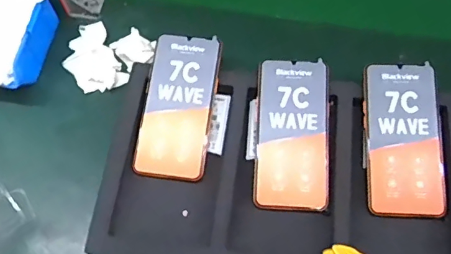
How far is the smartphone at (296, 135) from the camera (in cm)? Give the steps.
Edges: (290, 60), (290, 210)
Physical size across the view ~ 16.1 cm
Apparent size = 210 - 60 = 150 px
Focal length ~ 450 px
Distance = focal length * physical size / apparent size = 450 * 16.1 / 150 = 48.3 cm
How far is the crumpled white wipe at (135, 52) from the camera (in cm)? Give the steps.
Edges: (125, 65), (156, 41)
Physical size across the view ~ 4.7 cm
Apparent size = sqrt((156 - 125)**2 + (65 - 41)**2) = 39 px
Distance = focal length * physical size / apparent size = 450 * 4.7 / 39 = 54.2 cm
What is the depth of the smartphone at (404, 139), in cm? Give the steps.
Edges: (395, 65), (406, 217)
Physical size across the view ~ 16.0 cm
Apparent size = sqrt((406 - 395)**2 + (217 - 65)**2) = 152 px
Distance = focal length * physical size / apparent size = 450 * 16.0 / 152 = 47.4 cm
